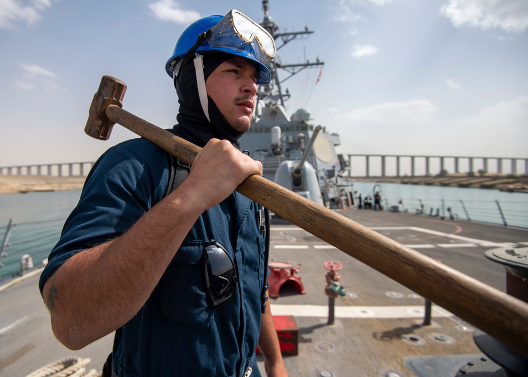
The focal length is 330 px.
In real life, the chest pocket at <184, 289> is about 17 cm long.
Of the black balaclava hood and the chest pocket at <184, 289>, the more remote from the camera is the black balaclava hood.
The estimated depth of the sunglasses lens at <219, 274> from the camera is 68 cm.
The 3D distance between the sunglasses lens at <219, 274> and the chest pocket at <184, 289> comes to 7 cm.
